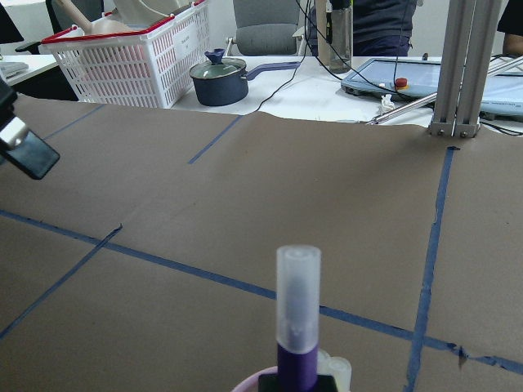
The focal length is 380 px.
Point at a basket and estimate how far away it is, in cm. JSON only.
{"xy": [135, 69], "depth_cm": 101.9}
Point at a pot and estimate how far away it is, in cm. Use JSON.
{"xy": [221, 77], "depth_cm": 104.4}
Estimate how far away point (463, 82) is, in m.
0.545
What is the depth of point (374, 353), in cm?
33.5
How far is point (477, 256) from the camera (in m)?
0.407
